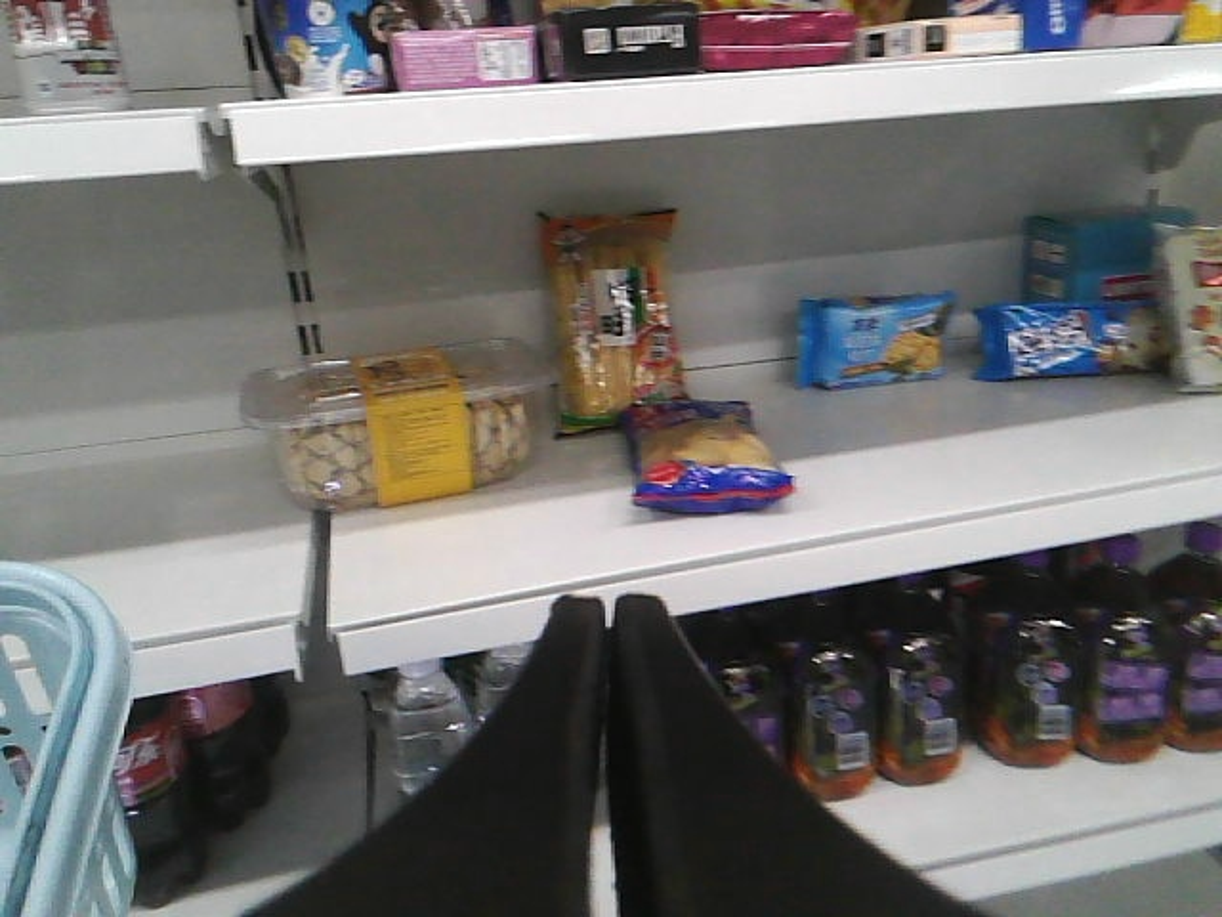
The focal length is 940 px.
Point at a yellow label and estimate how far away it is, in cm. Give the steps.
Location: (417, 419)
Edge pixels: (370, 433), (465, 415)
Apparent size = √((465 - 370)² + (433 - 415)²) = 97 px
True size ≈ 7.1 cm
Depth = focal length · true size / apparent size = 940 · 7.1 / 97 = 68.8 cm
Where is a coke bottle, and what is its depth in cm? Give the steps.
Location: (231, 774)
Edge pixels: (189, 762), (267, 749)
Apparent size = √((267 - 189)² + (762 - 749)²) = 79 px
True size ≈ 6.1 cm
Depth = focal length · true size / apparent size = 940 · 6.1 / 79 = 72.6 cm
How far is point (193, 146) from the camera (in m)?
0.49
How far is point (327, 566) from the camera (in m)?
0.67
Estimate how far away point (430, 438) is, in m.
0.71
